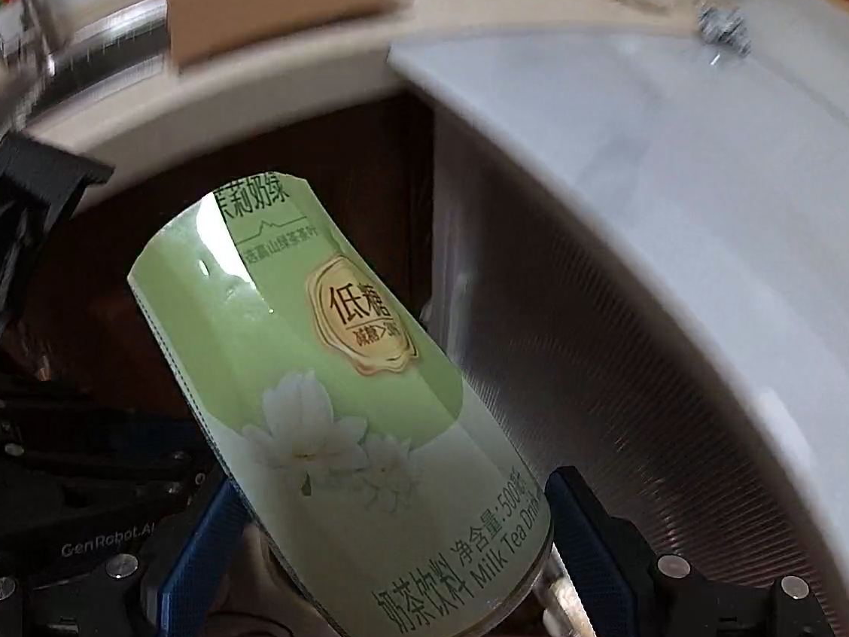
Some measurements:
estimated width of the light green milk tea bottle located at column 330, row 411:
5.5 cm
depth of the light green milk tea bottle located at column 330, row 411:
9.0 cm
